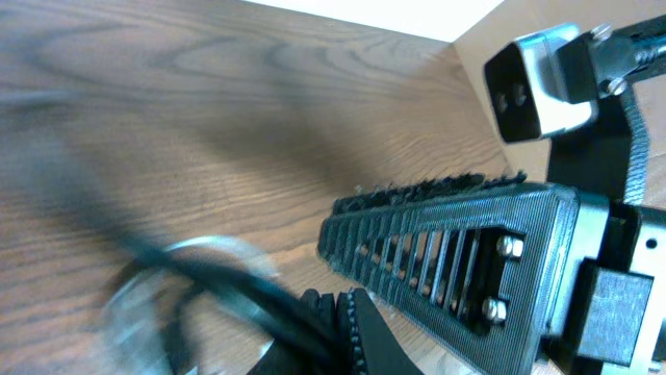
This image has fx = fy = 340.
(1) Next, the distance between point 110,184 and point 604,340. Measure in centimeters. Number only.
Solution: 32.7
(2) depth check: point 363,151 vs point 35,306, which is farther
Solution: point 363,151
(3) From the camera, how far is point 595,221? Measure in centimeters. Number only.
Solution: 9.4
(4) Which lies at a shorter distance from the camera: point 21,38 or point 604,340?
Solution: point 604,340
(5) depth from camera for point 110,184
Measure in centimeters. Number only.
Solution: 28.1
